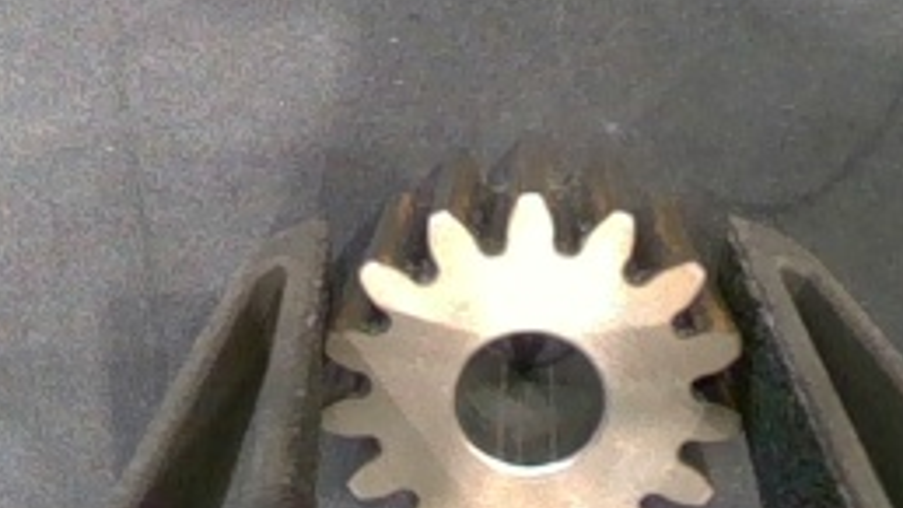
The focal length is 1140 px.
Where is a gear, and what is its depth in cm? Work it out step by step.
Location: (530, 411)
Edge pixels: (367, 376), (692, 391)
Span in pixels = √((692 - 367)² + (391 - 376)²) = 325 px
True span ≈ 3.2 cm
Depth = focal length · true span / span in pixels = 1140 · 3.2 / 325 = 11.2 cm
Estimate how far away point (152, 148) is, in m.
0.13
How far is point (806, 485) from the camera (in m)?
0.09
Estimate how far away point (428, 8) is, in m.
0.12
